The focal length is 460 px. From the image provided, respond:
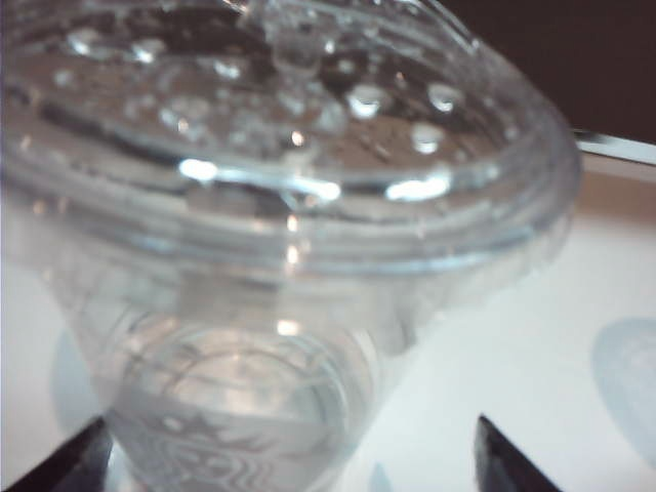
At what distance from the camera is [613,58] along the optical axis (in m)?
0.34

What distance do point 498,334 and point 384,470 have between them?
0.09 meters

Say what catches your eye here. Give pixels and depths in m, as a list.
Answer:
- coffee cup (298, 255): 0.225 m

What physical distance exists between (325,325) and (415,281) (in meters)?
0.06

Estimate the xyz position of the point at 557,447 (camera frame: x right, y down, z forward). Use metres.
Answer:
(0.083, 0.075, 0.176)

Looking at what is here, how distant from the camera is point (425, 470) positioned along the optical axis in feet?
0.52

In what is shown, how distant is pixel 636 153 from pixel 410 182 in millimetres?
235

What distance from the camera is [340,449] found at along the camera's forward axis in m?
0.16

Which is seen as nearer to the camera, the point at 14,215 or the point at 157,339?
the point at 157,339

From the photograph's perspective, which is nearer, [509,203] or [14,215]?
[14,215]

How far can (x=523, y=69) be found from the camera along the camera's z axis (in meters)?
0.35

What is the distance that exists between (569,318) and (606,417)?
5.5 centimetres

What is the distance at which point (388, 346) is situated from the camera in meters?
0.20

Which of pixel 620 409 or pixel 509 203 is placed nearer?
pixel 620 409

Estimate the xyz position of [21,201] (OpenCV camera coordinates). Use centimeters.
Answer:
(-14.8, -2.1, 21.9)

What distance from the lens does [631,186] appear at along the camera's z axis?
373 millimetres

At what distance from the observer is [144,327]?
182 millimetres

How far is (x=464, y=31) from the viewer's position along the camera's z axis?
0.33m
